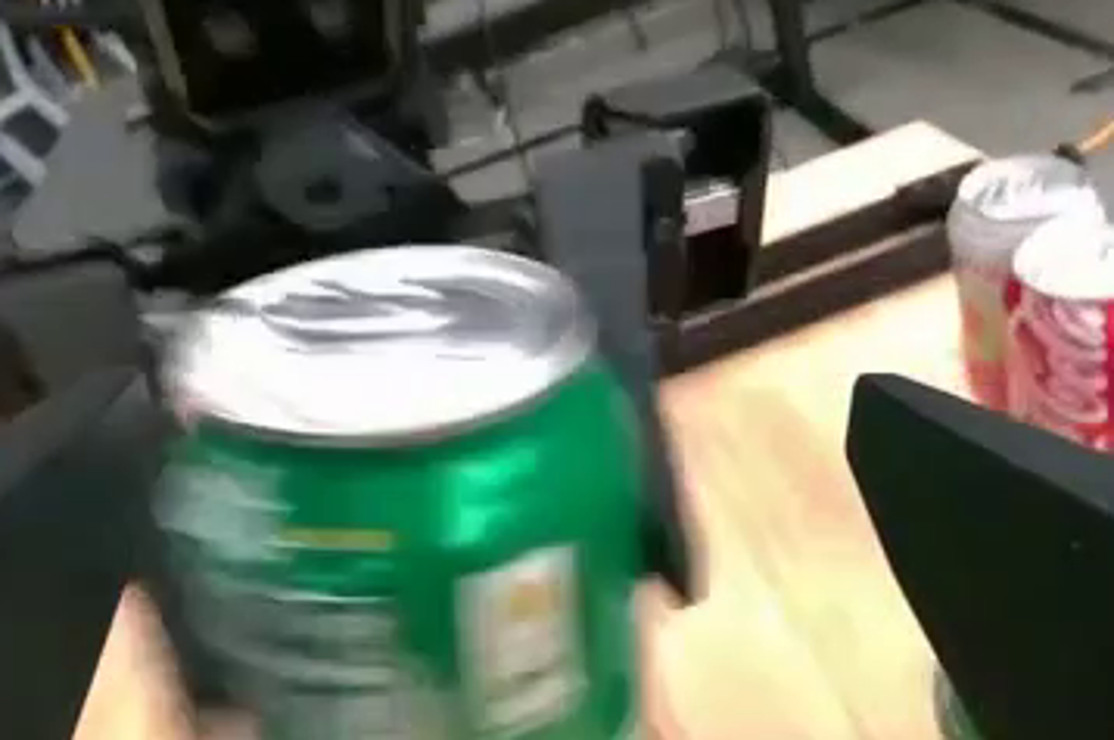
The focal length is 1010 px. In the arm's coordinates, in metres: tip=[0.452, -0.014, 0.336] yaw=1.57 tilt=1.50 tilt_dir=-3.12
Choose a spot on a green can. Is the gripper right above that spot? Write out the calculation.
Green can: at (399, 499)
Spot straight below the gripper: (568, 521)
Offset right in the picture: about -0.017 m
Offset up in the picture: about -0.001 m
Picture right, in the arm's axes = (cos(yaw), sin(yaw)) = (cos(1.57), sin(1.57)) = (0.001, 1.000)
Picture up, in the arm's axes = (-sin(yaw), cos(yaw)) = (-1.000, 0.001)
Move = offset right * picture right + offset up * picture up = -0.017 * (0.001, 1.000) + (-0.001) * (-1.000, 0.001) = (0.001, -0.017) m
Target = tip + move = (0.452, -0.014) + (0.001, -0.017) = (0.453, -0.031) m
Distance to move = sqrt(0.001^2 + (-0.017)^2) = 0.017 m
Lined up (within 0.02 m)? 0.017 < 0.02, so yes
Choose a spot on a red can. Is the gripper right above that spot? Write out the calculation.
Red can: at (1099, 309)
Spot straight below the gripper: (568, 521)
Offset right in the picture: about 0.202 m
Offset up in the picture: about 0.259 m
Picture right, in the arm's axes = (cos(yaw), sin(yaw)) = (cos(1.57), sin(1.57)) = (0.001, 1.000)
Picture up, in the arm's axes = (-sin(yaw), cos(yaw)) = (-1.000, 0.001)
Move = offset right * picture right + offset up * picture up = 0.202 * (0.001, 1.000) + 0.259 * (-1.000, 0.001) = (-0.259, 0.202) m
Target = tip + move = (0.452, -0.014) + (-0.259, 0.202) = (0.193, 0.188) m
Distance to move = sqrt((-0.259)^2 + 0.202^2) = 0.328 m
Lined up (within 0.02 m)? 0.328 >= 0.02, so no
